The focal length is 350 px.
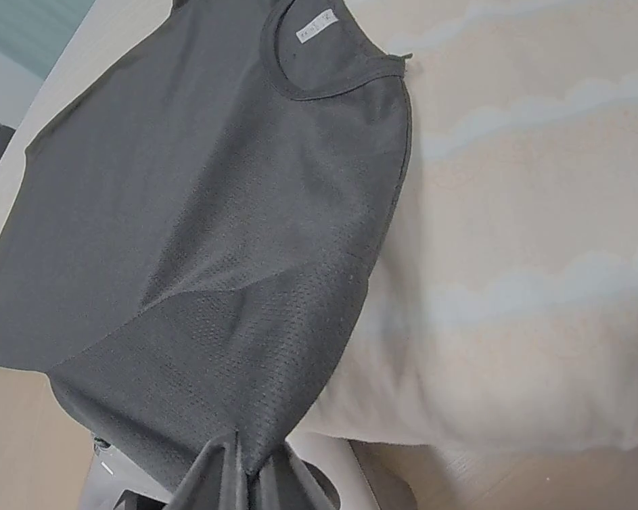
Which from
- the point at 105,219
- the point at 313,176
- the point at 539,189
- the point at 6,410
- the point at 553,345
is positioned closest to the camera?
the point at 553,345

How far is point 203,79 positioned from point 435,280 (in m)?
0.24

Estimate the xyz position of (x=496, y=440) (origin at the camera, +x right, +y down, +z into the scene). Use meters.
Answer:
(0.073, 0.071, 0.125)

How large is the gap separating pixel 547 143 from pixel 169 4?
1.796 feet

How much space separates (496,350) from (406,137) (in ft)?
0.33

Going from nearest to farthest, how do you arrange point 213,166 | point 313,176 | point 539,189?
point 539,189, point 313,176, point 213,166

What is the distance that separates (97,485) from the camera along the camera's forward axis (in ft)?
1.19

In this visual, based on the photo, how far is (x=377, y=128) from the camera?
16.6cm

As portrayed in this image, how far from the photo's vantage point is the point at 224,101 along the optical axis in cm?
22.5

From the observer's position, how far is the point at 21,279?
315mm

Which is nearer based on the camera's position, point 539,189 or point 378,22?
point 539,189

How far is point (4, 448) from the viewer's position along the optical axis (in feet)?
3.21

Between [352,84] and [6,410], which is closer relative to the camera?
[352,84]

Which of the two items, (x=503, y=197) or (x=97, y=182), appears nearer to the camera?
(x=503, y=197)

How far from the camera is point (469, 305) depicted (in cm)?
13.4

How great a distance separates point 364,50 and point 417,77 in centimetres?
3.9

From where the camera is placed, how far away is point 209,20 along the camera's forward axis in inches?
11.81

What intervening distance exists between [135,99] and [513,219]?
1.181 ft

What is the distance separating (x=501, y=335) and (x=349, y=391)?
0.07 m

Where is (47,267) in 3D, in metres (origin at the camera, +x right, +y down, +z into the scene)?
(-0.274, 0.013, 0.288)

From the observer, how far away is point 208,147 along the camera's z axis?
0.21m

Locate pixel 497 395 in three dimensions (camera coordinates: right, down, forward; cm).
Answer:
(6.7, 5.0, 12.1)

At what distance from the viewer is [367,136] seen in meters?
0.17
